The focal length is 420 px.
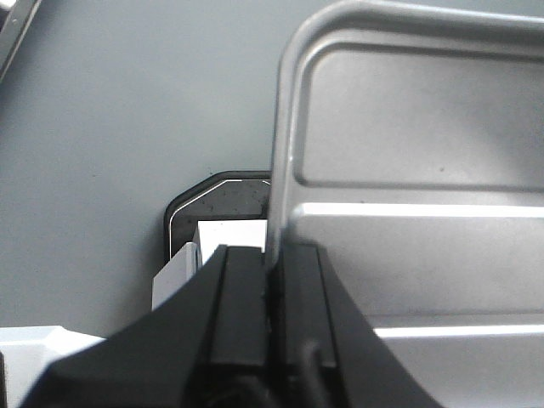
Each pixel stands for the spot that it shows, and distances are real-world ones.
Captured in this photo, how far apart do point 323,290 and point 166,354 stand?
0.041 m

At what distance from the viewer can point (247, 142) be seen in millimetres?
1003

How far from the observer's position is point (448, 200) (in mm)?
128

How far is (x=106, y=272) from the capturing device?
1026mm

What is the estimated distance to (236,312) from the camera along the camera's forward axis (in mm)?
91

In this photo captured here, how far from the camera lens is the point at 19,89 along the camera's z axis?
0.898m

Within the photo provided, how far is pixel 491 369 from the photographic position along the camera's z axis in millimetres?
138

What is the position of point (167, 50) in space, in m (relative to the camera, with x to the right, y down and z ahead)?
(-0.204, -0.294, 0.915)

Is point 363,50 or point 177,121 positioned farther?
point 177,121

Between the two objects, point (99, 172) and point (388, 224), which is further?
point (99, 172)

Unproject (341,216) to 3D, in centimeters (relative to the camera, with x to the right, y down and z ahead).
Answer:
(2.3, 0.9, 12.4)

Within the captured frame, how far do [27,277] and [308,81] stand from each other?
1.084 m

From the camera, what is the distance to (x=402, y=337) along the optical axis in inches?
5.48

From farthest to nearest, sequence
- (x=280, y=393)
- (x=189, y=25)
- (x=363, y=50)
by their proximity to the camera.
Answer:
1. (x=189, y=25)
2. (x=363, y=50)
3. (x=280, y=393)

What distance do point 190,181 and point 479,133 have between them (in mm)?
891

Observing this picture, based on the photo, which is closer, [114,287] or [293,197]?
[293,197]

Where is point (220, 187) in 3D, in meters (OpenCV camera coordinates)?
(-0.090, 0.003, 0.912)

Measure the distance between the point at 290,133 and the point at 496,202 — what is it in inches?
2.69

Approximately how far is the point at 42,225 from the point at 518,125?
1020 mm

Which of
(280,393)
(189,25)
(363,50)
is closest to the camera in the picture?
(280,393)

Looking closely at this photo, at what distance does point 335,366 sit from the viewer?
7.3cm

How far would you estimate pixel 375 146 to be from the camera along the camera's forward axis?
4.80 inches

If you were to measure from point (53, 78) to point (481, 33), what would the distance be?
93.7 centimetres
